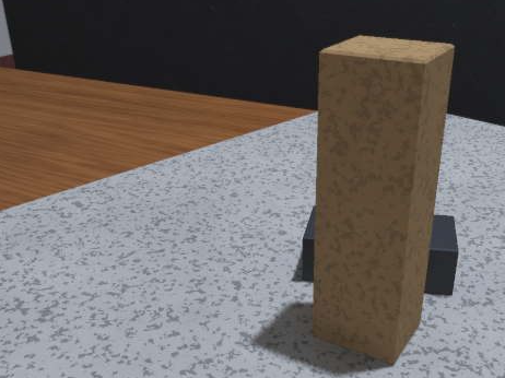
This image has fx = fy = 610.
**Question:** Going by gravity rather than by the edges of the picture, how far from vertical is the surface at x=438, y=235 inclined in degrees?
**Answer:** about 90 deg

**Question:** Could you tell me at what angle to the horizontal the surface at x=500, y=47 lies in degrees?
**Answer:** about 90 deg

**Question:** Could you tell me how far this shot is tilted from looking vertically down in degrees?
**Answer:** about 67 deg

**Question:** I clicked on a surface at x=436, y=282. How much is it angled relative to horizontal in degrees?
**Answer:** about 90 deg

